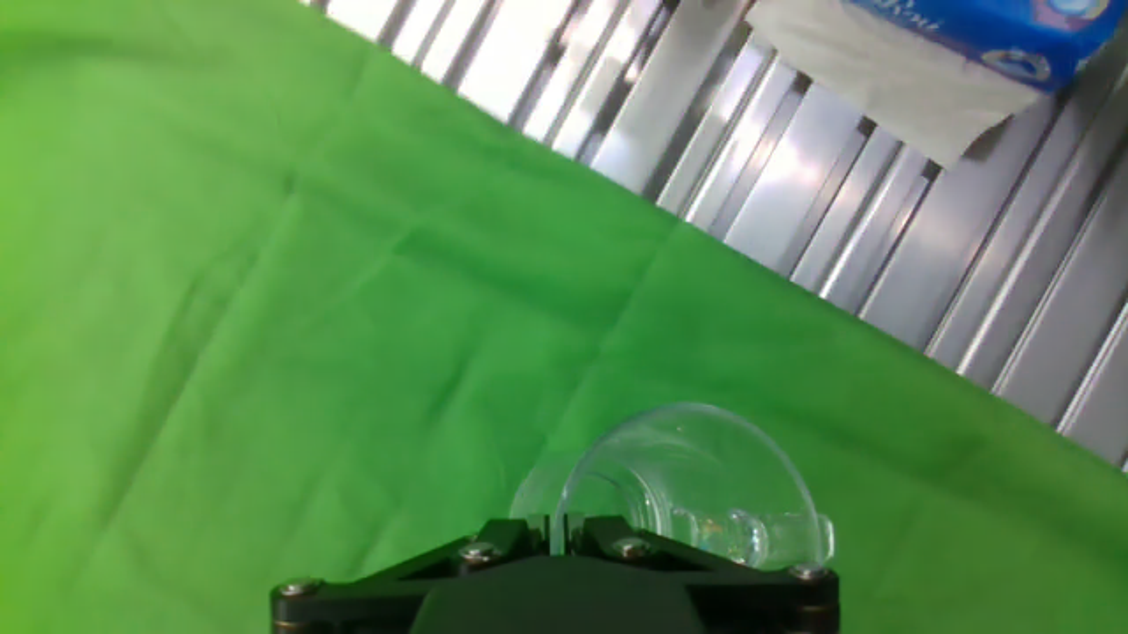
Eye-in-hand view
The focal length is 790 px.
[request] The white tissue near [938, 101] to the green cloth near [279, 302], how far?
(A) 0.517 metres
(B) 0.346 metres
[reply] (B)
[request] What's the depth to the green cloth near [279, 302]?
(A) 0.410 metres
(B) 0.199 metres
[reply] (A)
